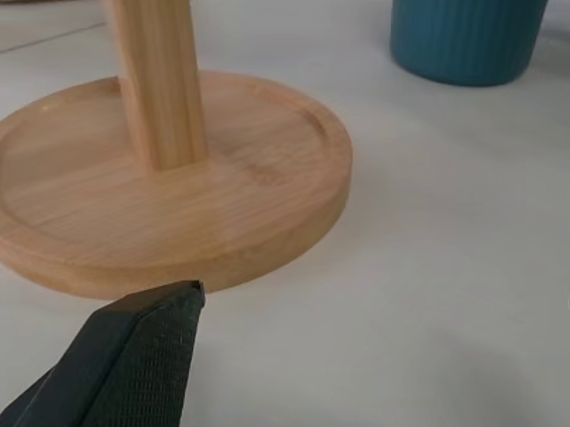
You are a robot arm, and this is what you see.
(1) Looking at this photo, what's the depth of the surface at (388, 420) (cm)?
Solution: 12.9 centimeters
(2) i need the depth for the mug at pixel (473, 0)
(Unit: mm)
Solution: 251 millimeters
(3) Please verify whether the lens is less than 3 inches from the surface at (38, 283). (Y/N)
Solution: N
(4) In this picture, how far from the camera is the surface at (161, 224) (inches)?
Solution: 7.1 inches
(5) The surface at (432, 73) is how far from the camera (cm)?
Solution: 27.8 centimeters
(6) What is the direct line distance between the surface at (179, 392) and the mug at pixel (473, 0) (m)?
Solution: 0.228 meters
